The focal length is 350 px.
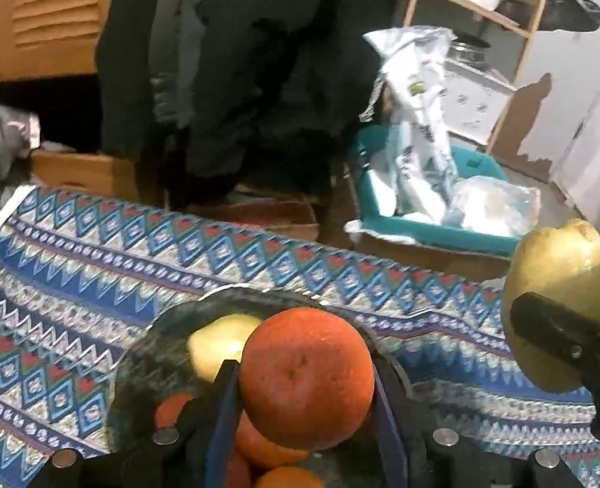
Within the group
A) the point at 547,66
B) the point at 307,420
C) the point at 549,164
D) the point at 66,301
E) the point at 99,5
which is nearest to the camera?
the point at 307,420

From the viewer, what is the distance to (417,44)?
486mm

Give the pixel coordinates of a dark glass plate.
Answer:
(139, 385)

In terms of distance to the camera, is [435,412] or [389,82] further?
[389,82]

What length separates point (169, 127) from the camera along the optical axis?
55.3cm

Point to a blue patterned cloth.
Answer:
(35, 327)

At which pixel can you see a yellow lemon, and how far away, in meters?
(214, 350), 0.264 meters

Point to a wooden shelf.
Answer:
(511, 24)

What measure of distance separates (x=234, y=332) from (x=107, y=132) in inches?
18.86

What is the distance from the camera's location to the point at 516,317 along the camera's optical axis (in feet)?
0.408

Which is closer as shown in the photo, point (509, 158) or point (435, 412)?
point (435, 412)

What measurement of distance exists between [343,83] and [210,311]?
0.425 m

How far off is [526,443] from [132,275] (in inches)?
18.62

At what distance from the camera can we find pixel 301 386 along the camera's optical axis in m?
0.093

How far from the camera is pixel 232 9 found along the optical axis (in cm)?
39.0

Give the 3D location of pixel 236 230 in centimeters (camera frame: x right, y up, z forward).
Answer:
(-7.2, 1.6, 40.1)

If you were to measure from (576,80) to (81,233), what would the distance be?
2015 mm

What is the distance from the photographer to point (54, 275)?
0.328 m

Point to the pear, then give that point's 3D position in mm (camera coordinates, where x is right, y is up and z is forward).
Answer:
(562, 266), at (110, -7, 117)

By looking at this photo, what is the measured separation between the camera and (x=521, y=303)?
12.1 cm

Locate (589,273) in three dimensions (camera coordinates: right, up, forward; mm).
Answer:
(121, -9, 111)

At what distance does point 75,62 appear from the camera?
52.7cm
